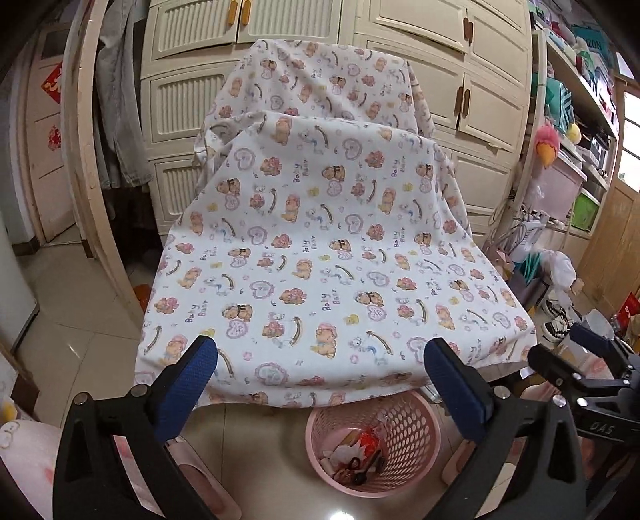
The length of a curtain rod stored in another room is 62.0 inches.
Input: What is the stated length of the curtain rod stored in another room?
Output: The stated length of the curtain rod is 62.0 inches.
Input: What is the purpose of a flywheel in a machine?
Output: A flywheel stores rotational energy and helps to keep the speed of a machine steady.
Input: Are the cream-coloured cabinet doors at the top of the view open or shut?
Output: The cream-coloured cabinet doors are shut.
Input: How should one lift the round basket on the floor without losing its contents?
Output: It should be held by opposite sides of its rim and kept level while it is raised.
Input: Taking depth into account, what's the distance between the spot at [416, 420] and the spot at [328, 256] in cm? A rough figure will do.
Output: About 37cm.
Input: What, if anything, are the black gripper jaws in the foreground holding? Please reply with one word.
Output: Nothing
